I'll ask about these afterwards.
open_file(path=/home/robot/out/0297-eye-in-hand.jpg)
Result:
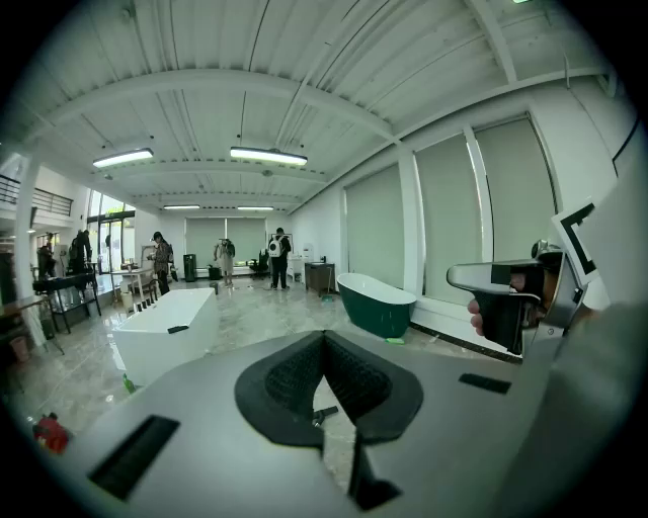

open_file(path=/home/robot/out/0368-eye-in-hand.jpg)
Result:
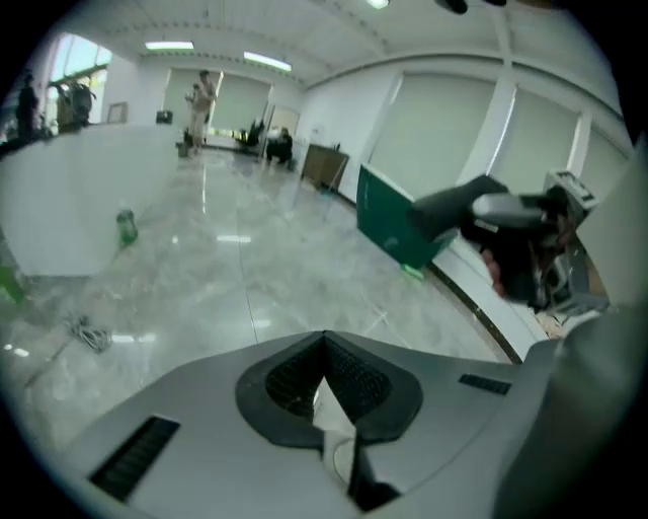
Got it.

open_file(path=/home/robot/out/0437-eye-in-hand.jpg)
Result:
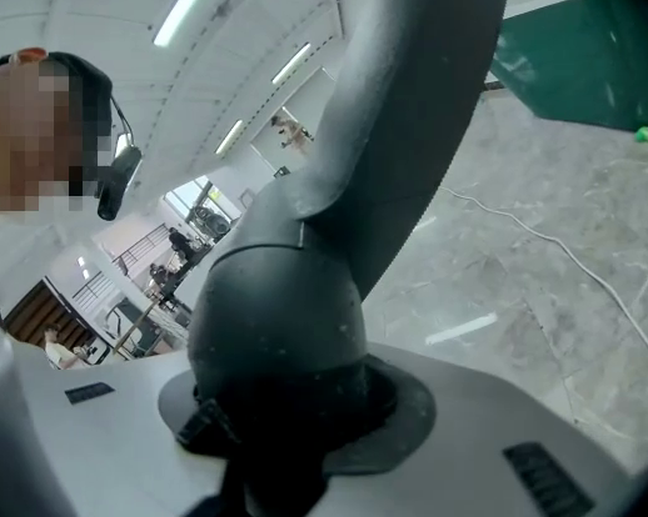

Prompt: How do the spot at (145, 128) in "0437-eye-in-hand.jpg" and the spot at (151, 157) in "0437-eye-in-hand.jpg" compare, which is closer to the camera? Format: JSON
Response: {"answer": "spot at (145, 128) in \"0437-eye-in-hand.jpg\""}

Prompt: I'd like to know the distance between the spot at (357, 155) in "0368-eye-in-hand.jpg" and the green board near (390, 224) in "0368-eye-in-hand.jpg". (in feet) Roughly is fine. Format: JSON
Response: {"answer_ft": 6}

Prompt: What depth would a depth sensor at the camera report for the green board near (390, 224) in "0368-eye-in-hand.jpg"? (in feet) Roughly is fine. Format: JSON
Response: {"answer_ft": 4}

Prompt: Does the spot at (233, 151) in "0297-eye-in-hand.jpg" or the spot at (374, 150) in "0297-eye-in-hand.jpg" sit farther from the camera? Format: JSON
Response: {"answer": "spot at (374, 150) in \"0297-eye-in-hand.jpg\""}

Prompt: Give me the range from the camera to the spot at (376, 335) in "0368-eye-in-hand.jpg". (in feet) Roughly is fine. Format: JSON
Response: {"answer_ft": 2}

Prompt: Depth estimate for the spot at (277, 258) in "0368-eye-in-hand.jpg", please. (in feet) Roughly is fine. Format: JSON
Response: {"answer_ft": 3}

